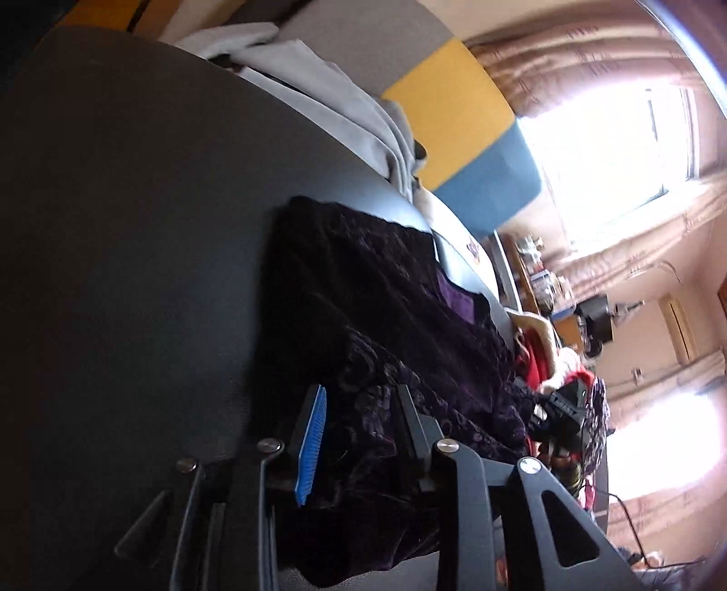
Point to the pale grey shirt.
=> (345, 113)
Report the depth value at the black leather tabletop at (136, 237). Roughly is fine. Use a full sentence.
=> The distance between the camera and the black leather tabletop at (136, 237) comes out to 118 mm.
